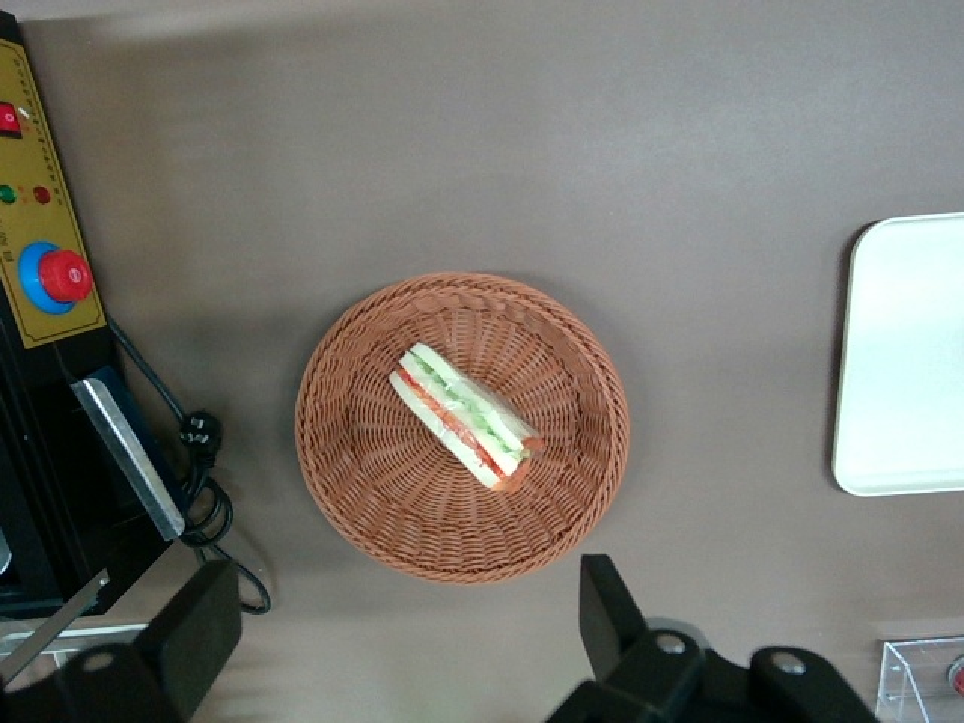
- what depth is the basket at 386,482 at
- Approximately 57.3 cm.
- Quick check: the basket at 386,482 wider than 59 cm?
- no
